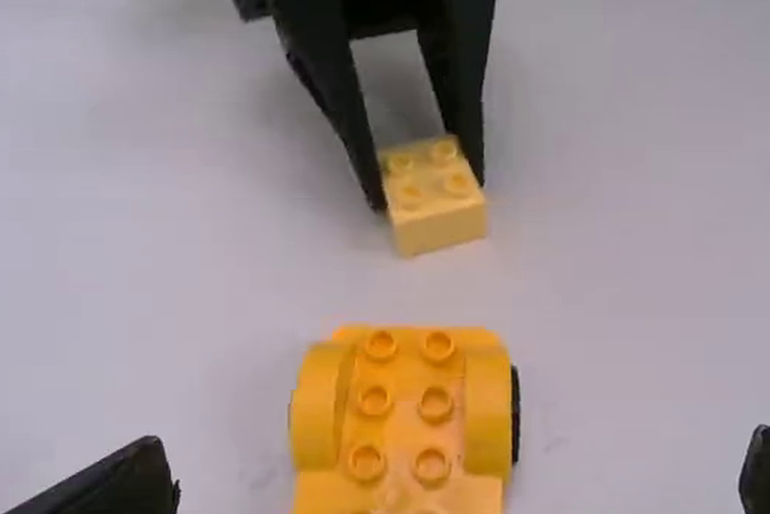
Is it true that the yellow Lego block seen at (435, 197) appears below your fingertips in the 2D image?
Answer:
nope
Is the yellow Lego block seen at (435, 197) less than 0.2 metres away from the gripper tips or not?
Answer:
yep
